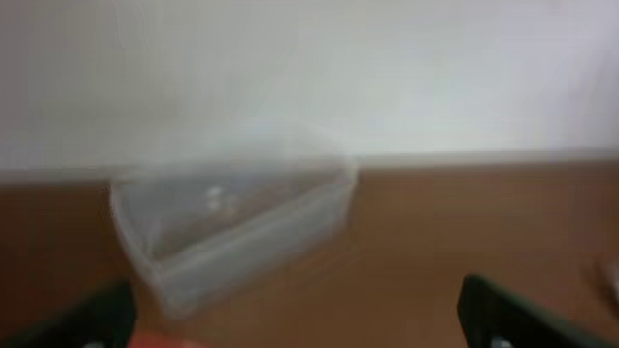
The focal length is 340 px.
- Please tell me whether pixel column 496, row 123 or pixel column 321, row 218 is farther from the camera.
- pixel column 496, row 123
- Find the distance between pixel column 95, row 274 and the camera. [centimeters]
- about 46.6 cm
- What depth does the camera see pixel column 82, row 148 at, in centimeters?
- about 62.2 cm
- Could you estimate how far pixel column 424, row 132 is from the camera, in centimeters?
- about 67.9 cm
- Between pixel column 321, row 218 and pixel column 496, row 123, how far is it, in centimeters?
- about 43.2 cm
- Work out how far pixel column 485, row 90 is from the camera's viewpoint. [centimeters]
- about 64.0 cm
